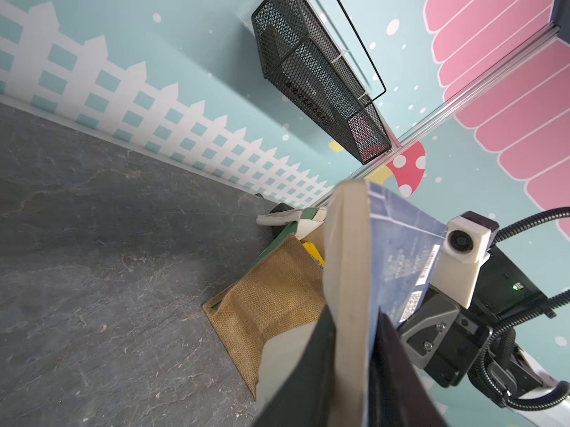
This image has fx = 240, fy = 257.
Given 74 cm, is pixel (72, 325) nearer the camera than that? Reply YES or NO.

YES

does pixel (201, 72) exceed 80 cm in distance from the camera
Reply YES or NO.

NO

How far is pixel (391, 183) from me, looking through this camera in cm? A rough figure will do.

Its depth is about 83 cm.

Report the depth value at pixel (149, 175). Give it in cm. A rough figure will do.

It's about 50 cm away.

